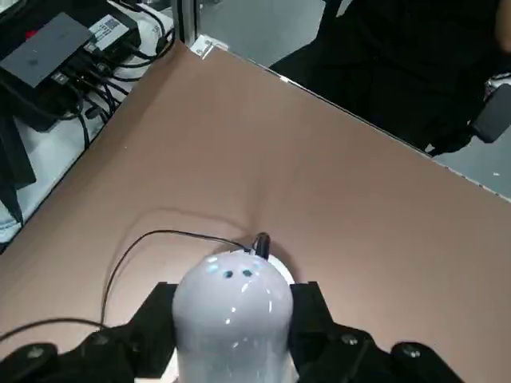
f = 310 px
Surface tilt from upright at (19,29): 77°
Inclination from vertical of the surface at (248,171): 90°
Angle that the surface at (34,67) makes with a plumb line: 85°
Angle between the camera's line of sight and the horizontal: 69°
